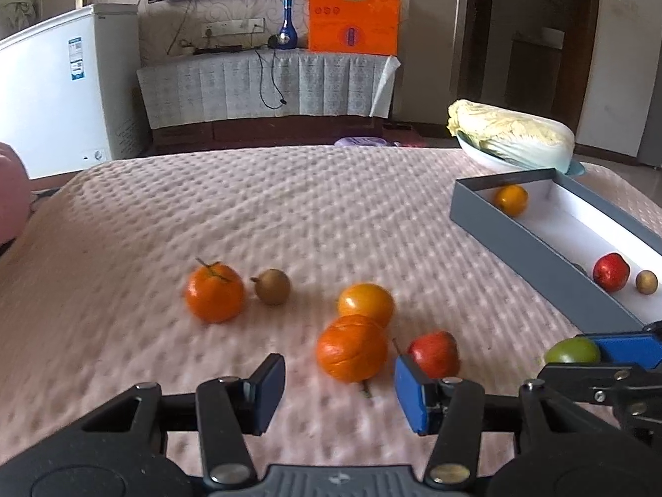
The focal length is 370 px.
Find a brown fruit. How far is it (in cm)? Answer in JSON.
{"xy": [272, 286], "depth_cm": 24.3}
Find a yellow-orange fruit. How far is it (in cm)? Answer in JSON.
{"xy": [366, 303], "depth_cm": 22.4}
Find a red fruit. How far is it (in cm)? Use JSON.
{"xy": [434, 354], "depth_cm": 19.1}
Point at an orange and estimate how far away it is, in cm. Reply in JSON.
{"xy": [351, 348], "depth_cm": 19.0}
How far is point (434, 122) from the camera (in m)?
2.085
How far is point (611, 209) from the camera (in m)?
0.329
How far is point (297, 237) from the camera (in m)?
0.319
